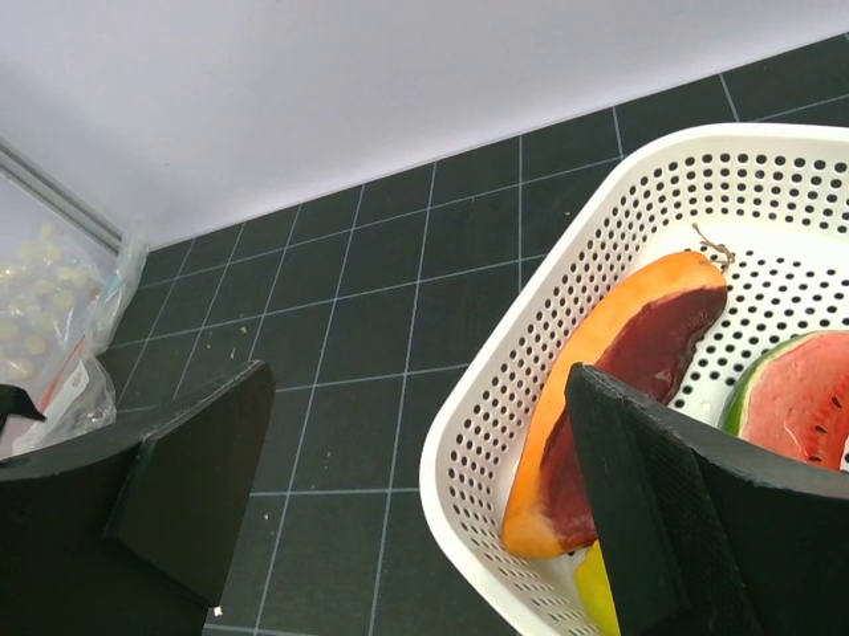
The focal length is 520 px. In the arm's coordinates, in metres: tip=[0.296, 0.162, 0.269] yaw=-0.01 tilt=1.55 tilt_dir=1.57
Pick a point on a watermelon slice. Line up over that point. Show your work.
Watermelon slice: at (796, 398)
Spot straight below the gripper: (601, 571)
Gap right in the picture ≈ 0.134 m
Gap up in the picture ≈ 0.071 m
Picture right, in the arm's axes = (cos(yaw), sin(yaw)) = (cos(-0.01), sin(-0.01)) = (1.000, -0.010)
Picture up, in the arm's axes = (-sin(yaw), cos(yaw)) = (0.010, 1.000)
Move = gap right * picture right + gap up * picture up = 0.134 * (1.000, -0.010) + 0.071 * (0.010, 1.000) = (0.135, 0.070) m
Goal = tip + move = (0.296, 0.162) + (0.135, 0.070) = (0.431, 0.232) m
Distance to move = sqrt(0.135^2 + 0.070^2) = 0.152 m
Lined up before moving (within 0.02 m)? 0.152 >= 0.02, so no
